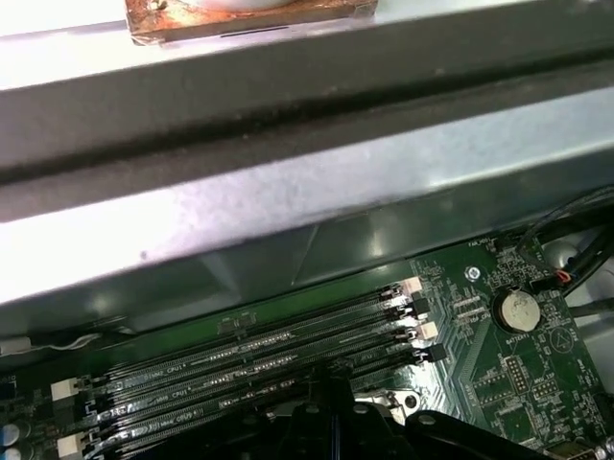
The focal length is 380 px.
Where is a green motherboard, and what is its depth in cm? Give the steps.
Position in the image: (448, 326)
Edges: (65, 354), (582, 341)
Size in the image = √((582 − 65)² + (354 − 341)²) = 517 px
True size ≈ 24.6 cm
Distance = focal length × true size ÷ size in the image = 380 × 24.6 ÷ 517 = 18.1 cm
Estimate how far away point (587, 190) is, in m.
0.16
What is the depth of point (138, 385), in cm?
16.3
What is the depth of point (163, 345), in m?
0.17
